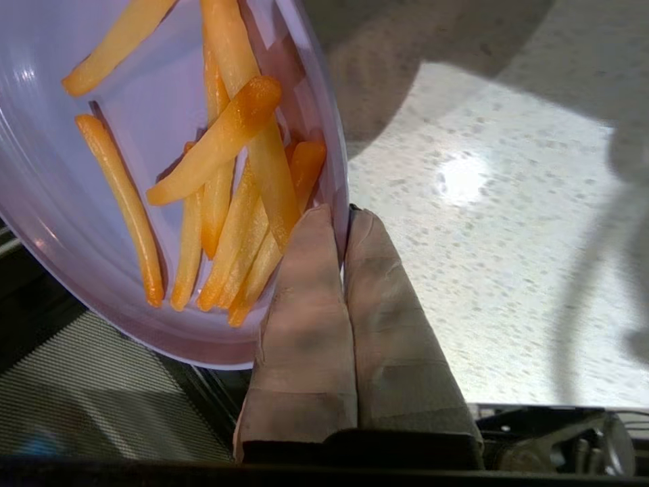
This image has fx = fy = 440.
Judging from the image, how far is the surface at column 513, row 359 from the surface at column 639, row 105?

14.1 centimeters

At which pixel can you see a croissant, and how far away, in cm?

not in frame

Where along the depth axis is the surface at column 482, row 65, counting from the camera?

17.4 centimeters

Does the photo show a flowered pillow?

no

